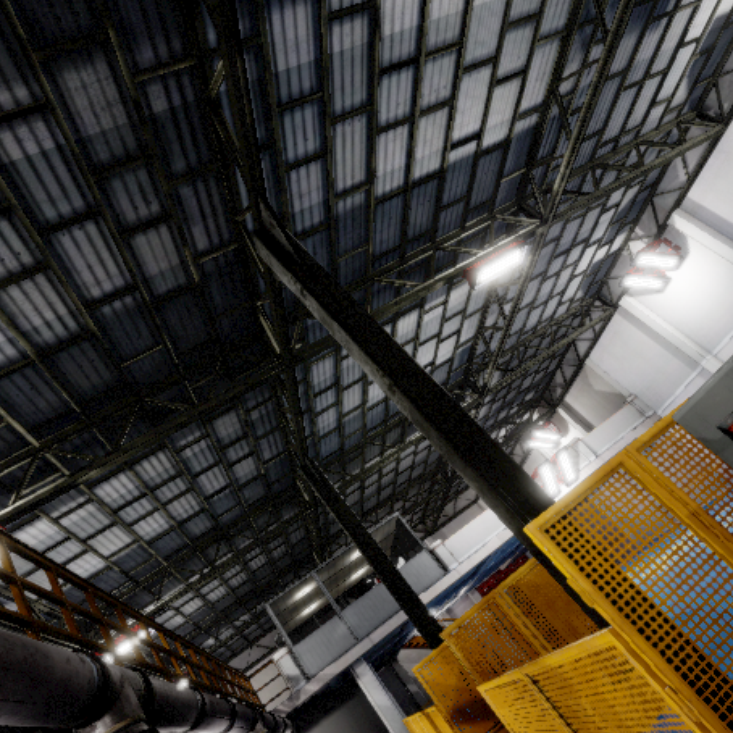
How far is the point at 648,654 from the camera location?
112 inches

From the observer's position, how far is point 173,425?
9641mm

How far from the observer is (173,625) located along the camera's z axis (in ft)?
62.1

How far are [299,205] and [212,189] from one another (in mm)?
1765

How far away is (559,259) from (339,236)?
33.7 feet

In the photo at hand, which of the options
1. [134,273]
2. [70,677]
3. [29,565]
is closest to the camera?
[70,677]

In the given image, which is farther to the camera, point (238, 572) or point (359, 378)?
point (238, 572)

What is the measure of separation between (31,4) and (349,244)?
635cm

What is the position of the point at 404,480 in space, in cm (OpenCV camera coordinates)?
(181, 554, 2430)

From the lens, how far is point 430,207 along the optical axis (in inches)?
474

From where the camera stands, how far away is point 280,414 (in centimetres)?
1338

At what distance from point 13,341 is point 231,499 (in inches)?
342

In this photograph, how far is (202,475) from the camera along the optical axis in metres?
13.4

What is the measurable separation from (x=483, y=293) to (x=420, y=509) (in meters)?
17.3

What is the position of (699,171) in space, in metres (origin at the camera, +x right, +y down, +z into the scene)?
(10.57, -6.05, 17.40)

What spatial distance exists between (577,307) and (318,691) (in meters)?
18.0

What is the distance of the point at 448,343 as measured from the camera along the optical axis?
17210 mm

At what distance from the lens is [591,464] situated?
2122 cm

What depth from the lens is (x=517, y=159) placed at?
12885mm

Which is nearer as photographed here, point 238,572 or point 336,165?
point 336,165

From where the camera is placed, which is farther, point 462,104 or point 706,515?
point 462,104

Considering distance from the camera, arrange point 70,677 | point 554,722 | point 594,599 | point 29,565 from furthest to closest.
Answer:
point 29,565
point 554,722
point 70,677
point 594,599

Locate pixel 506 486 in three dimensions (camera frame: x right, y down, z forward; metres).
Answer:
(1.48, 1.30, 5.39)
